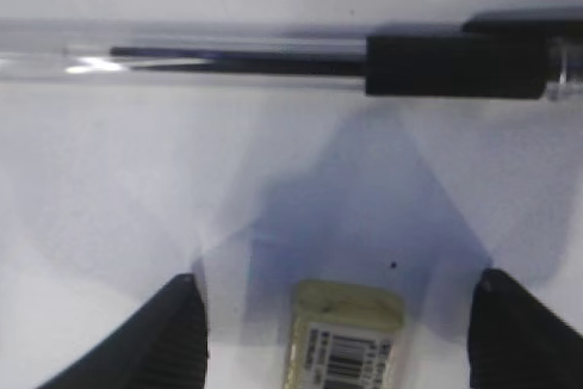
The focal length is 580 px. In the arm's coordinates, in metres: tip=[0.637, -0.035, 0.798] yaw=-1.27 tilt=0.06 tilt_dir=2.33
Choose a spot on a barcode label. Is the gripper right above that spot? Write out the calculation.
Barcode label: at (341, 365)
Spot straight below the gripper: (334, 288)
Gap right in the picture ≈ 0.002 m
Gap up in the picture ≈ -0.009 m
Picture right, in the arm's axes = (cos(yaw), sin(yaw)) = (cos(-1.27), sin(-1.27)) = (0.296, -0.955)
Picture up, in the arm's axes = (-sin(yaw), cos(yaw)) = (0.955, 0.296)
Move = gap right × picture right + gap up × picture up = 0.002 × (0.296, -0.955) + (-0.009) × (0.955, 0.296) = (-0.008, -0.005) m
Target = tip + move = (0.637, -0.035) + (-0.008, -0.005) = (0.629, -0.040) m
Length of the move = √((-0.008)² + (-0.005)²) = 0.009 m
Lined up (within 0.02 m)? 0.009 < 0.02, so yes
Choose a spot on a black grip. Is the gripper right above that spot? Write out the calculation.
Black grip: at (457, 66)
Spot straight below the gripper: (334, 288)
Gap right in the picture ≈ 0.020 m
Gap up in the picture ≈ 0.049 m
Picture right, in the arm's axes = (cos(yaw), sin(yaw)) = (cos(-1.27), sin(-1.27)) = (0.296, -0.955)
Picture up, in the arm's axes = (-sin(yaw), cos(yaw)) = (0.955, 0.296)
Move = gap right × picture right + gap up × picture up = 0.020 × (0.296, -0.955) + 0.049 × (0.955, 0.296) = (0.053, -0.005) m
Target = tip + move = (0.637, -0.035) + (0.053, -0.005) = (0.690, -0.040) m
Length of the move = √(0.053² + (-0.005)²) = 0.053 m
Lined up (within 0.02 m)? 0.053 ≥ 0.02, so no
